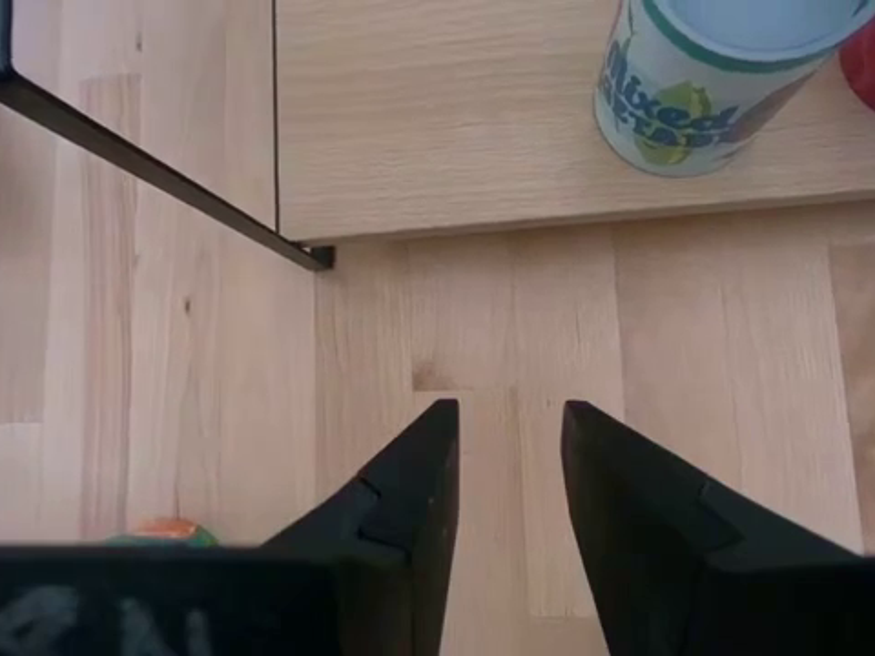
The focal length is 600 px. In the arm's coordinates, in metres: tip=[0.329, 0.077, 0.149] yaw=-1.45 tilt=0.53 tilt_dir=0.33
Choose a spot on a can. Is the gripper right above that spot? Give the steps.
Can: at (713, 61)
Spot straight below the gripper: (524, 427)
Error right in the picture ~ 0.052 m
Error up in the picture ~ 0.092 m
Picture right, in the arm's axes = (cos(yaw), sin(yaw)) = (cos(-1.45), sin(-1.45)) = (0.121, -0.993)
Picture up, in the arm's axes = (-sin(yaw), cos(yaw)) = (0.993, 0.121)
Move = error right * picture right + error up * picture up = 0.052 * (0.121, -0.993) + 0.092 * (0.993, 0.121) = (0.098, -0.041) m
Target = tip + move = (0.329, 0.077) + (0.098, -0.041) = (0.427, 0.036) m
Distance to move = sqrt(0.098**2 + (-0.041)**2) = 0.106 m
Lined up (within 0.02 m)? 0.106 >= 0.02, so no
